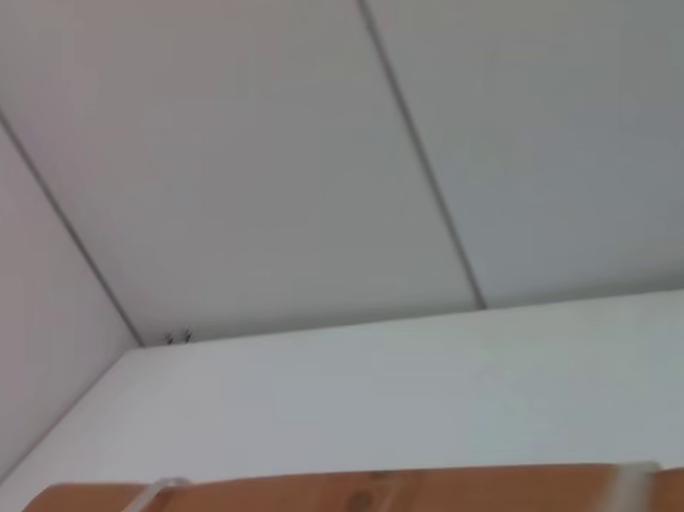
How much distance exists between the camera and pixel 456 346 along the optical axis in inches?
28.45

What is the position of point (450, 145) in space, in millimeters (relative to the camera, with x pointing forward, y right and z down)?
(679, 78, -80)

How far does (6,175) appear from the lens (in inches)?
35.87

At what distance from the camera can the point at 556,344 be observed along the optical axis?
663 millimetres

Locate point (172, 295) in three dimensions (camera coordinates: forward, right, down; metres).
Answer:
(0.951, -0.171, 0.040)

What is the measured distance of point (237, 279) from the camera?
88.8cm

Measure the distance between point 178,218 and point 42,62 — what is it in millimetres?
175

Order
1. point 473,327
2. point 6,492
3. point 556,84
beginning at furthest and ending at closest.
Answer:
point 6,492 > point 473,327 > point 556,84

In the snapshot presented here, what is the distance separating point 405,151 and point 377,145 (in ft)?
0.077

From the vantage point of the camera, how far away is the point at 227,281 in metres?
0.896

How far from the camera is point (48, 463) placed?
862 mm

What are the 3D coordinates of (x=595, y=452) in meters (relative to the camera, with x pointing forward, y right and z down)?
(0.548, 0.151, 0.117)

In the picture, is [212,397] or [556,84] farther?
[212,397]

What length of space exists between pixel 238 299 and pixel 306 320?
7.6 centimetres

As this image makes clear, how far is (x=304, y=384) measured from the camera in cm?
77.5

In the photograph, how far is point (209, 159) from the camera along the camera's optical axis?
31.90 inches

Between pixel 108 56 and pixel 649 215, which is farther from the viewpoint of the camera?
pixel 108 56

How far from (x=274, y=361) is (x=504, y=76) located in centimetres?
34.6

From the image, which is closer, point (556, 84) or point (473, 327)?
point (556, 84)

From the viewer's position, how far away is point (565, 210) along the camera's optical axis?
2.173ft

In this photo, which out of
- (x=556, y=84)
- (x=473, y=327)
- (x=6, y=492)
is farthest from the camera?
(x=6, y=492)

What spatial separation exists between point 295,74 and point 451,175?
139mm

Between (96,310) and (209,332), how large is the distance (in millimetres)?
129
